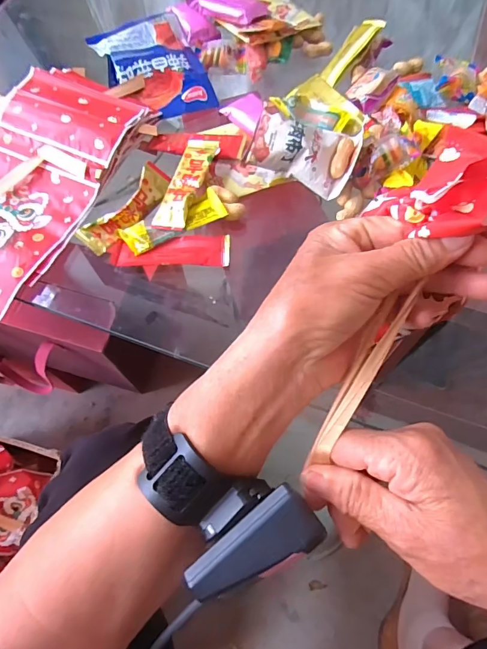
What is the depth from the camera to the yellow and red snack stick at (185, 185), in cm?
39.9
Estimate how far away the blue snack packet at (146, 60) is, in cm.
47.7
